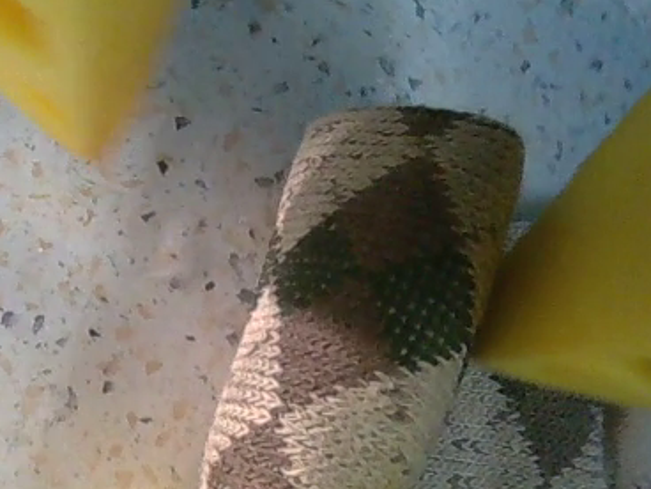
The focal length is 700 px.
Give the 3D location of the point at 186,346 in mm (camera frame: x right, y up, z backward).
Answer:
(-22, -16, -108)

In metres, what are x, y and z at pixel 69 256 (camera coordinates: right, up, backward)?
(-0.039, -0.002, -0.105)

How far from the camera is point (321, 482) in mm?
77

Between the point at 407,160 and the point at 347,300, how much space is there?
20 mm

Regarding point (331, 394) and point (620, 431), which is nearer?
point (331, 394)

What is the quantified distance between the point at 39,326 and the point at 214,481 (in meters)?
0.038

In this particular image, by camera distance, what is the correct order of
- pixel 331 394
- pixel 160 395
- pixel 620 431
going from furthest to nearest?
pixel 620 431
pixel 160 395
pixel 331 394

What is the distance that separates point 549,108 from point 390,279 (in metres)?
0.081

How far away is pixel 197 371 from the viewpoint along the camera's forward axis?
0.108m

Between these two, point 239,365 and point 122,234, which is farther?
point 122,234

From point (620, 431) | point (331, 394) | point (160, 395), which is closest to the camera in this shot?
point (331, 394)

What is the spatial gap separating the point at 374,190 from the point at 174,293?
39mm

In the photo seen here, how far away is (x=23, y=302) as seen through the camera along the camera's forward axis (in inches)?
3.95

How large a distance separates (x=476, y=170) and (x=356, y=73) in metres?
0.049

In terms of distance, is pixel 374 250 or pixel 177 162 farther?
pixel 177 162

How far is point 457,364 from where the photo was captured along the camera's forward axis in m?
0.085

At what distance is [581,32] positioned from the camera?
0.512 feet

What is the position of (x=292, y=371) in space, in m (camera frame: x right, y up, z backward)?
(-0.004, -0.015, -0.082)

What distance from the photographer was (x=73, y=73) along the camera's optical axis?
2.41 inches

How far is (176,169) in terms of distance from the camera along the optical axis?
11.4 centimetres

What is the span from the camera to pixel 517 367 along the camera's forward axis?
8.8cm

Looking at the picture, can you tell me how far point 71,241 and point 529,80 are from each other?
0.319 feet

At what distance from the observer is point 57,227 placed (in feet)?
0.344
